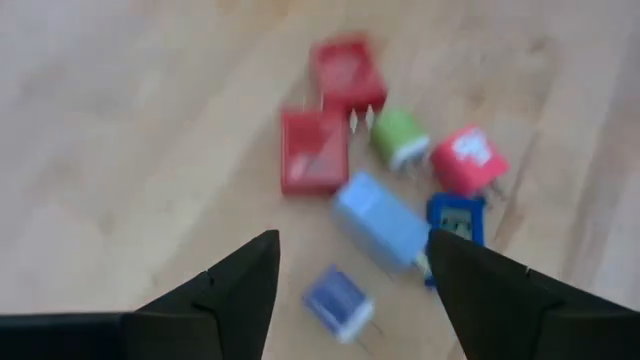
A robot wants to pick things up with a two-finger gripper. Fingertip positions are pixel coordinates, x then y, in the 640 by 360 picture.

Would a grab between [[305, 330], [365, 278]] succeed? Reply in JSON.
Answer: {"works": true}

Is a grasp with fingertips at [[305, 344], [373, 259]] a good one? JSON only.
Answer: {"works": false, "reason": "blocked"}

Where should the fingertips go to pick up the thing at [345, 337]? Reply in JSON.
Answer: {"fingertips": [[305, 270], [368, 336]]}

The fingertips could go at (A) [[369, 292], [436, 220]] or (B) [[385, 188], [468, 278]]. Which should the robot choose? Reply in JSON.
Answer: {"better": "A", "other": "slips"}

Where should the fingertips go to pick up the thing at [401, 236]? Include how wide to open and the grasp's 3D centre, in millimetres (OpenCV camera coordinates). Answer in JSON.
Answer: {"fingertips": [[335, 184], [414, 274]], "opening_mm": 74, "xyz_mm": [32, 28, 205]}

